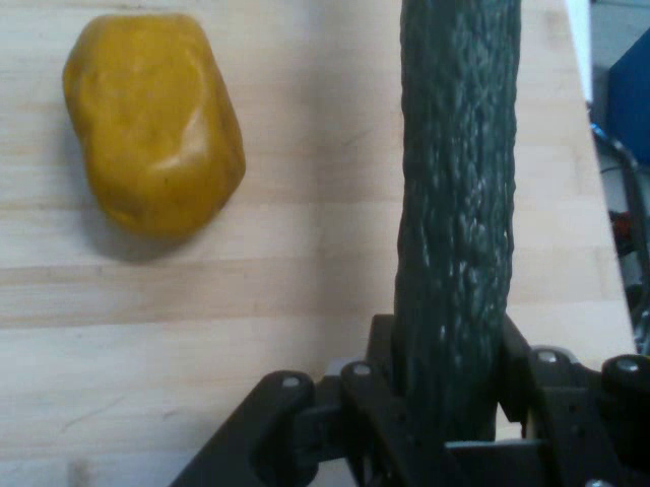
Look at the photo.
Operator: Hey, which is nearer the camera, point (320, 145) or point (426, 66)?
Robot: point (426, 66)
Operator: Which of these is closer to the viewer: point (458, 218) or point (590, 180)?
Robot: point (458, 218)
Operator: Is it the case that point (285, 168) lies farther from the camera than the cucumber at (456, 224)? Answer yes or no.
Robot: yes
